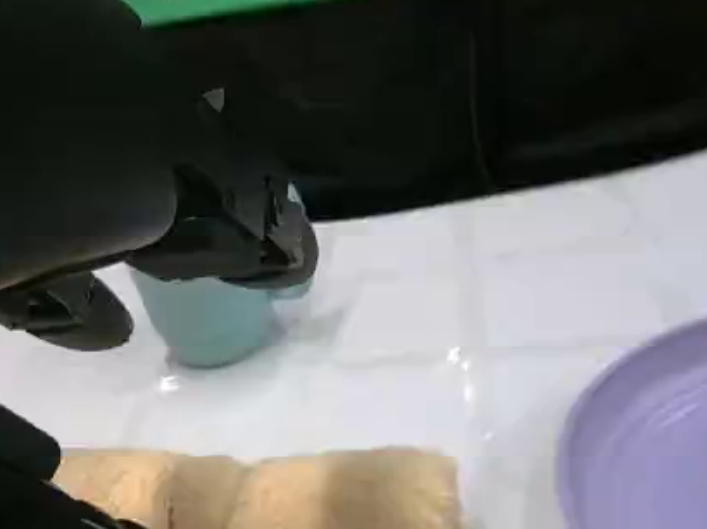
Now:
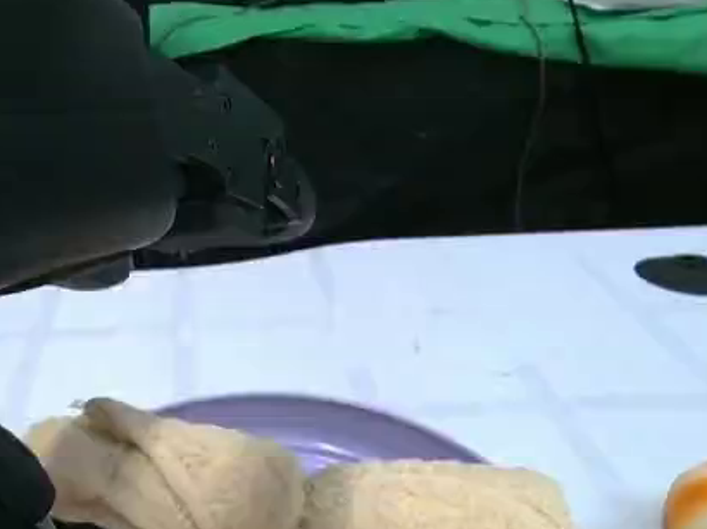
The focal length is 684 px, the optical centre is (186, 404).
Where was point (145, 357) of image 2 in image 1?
[608, 268]
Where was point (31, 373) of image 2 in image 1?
[478, 296]
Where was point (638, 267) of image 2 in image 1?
out of view
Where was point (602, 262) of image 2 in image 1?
out of view
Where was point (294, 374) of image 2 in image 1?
out of view
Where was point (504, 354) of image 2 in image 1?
out of view
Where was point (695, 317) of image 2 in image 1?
out of view
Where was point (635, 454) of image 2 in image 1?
out of view
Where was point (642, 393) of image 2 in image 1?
out of view
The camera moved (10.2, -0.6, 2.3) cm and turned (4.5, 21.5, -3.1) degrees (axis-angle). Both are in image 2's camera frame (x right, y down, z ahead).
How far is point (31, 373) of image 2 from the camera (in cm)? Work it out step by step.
Match in image 1: (478, 296)
Lens distortion: small
Without the rotation = (478, 296) rotated by (-4.5, -21.5, 3.1) degrees = (208, 365)
Disparity in x = 208 − 31 = 177 px
Pixels from centre = 208 − 186 = 22 px
Depth = (focal length × move right − pixels from centre × move ahead) / disparity = (684 × 10.2 − 22 × 2.3) / 177 = (6976.8 − 50.6) / 177 = 6926.2 / 177 = 39.1 cm
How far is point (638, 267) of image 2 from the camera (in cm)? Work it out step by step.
Match in image 1: out of view, so can't triangulate
Depth by eye ≈ 43.9 cm
